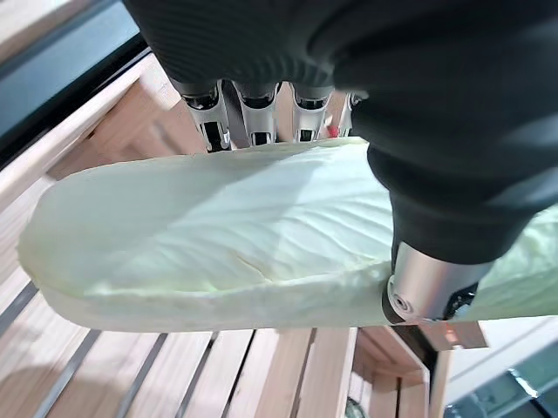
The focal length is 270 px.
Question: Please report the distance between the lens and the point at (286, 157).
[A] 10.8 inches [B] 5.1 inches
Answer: [B]

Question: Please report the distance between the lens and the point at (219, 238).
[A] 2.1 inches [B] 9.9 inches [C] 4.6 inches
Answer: [C]

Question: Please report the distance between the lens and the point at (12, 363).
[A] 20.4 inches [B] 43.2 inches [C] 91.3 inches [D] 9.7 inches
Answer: [D]

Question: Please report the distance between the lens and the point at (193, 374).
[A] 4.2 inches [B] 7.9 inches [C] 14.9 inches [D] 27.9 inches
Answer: [C]

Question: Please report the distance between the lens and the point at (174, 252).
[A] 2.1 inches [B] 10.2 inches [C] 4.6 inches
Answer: [C]

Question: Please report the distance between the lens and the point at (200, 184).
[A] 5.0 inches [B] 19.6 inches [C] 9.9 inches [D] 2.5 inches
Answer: [A]

